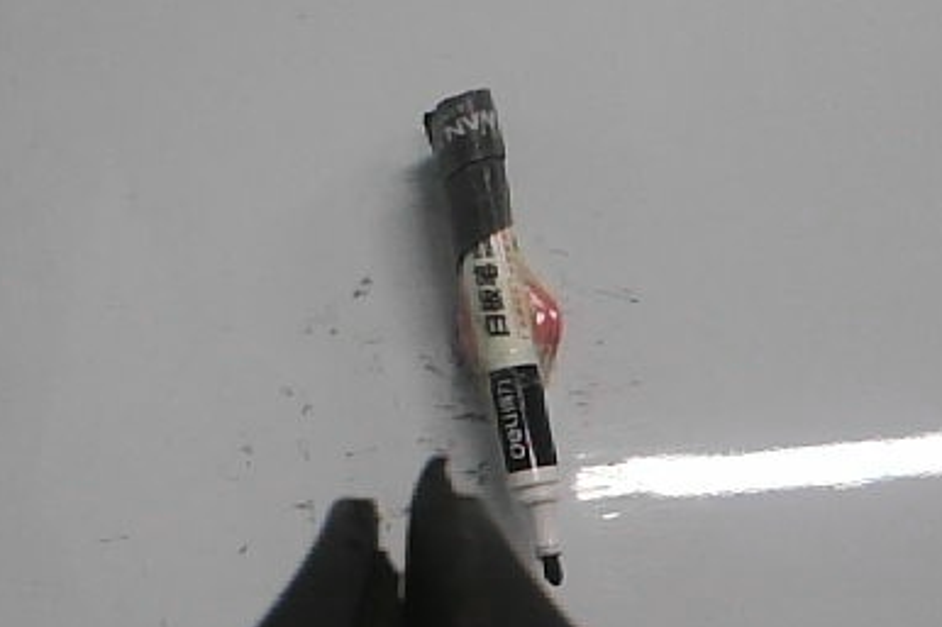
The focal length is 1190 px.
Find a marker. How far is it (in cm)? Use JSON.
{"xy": [506, 320], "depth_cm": 32.3}
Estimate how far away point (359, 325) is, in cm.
35.2
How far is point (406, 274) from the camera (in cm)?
35.4
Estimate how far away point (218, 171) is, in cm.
36.5
